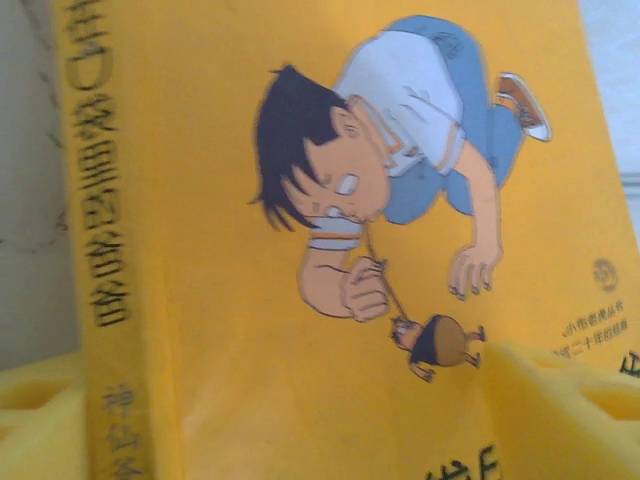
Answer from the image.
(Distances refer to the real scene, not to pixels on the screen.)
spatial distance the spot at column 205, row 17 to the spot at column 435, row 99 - 6.1 centimeters
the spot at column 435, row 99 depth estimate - 10.4 centimeters
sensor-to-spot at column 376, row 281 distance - 8.9 centimeters
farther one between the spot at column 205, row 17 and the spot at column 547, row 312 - the spot at column 547, row 312
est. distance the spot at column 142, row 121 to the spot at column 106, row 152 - 0.8 centimeters
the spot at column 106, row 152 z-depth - 6.8 centimeters
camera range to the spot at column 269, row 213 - 7.9 centimeters
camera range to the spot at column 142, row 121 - 7.0 centimeters
